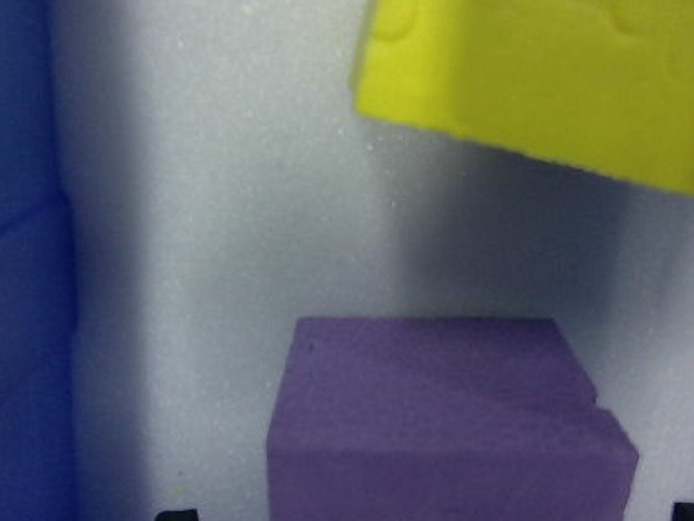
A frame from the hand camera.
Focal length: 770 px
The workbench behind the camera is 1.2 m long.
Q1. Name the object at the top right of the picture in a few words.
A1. A yellow foam-like block

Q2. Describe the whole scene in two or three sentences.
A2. A close-up view shows a yellow block at the top right and a purple block at the bottom, both resting on or above a pale, whitish surface. A blue object runs along the left edge. Small dark tips, likely of a gripper, poke in at the bottom edge.

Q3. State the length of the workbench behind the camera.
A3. 1.2 m

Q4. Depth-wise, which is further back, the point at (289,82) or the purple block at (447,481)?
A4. point at (289,82)

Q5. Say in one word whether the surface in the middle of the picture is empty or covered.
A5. Empty

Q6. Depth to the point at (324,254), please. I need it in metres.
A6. 0.183

